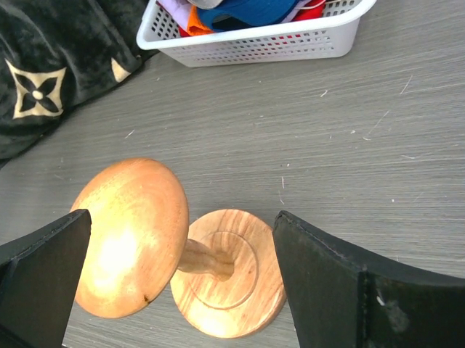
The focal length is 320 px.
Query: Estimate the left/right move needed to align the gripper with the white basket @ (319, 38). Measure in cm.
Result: right: 17
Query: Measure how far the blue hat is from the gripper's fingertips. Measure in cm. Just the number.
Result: 37
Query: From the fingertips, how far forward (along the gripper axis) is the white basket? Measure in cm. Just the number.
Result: 29
